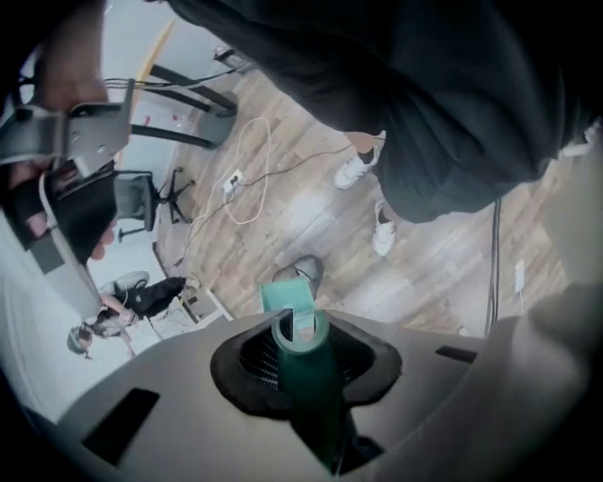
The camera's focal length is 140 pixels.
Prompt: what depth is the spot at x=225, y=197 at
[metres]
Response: 1.041 m or so.

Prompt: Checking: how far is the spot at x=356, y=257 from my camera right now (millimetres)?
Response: 782 mm, roughly.

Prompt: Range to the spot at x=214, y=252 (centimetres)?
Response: Roughly 124.7 cm.

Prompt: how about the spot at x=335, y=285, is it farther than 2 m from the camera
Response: no

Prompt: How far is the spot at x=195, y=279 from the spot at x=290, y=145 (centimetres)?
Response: roughly 181.5 cm

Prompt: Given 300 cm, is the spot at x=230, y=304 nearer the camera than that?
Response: yes

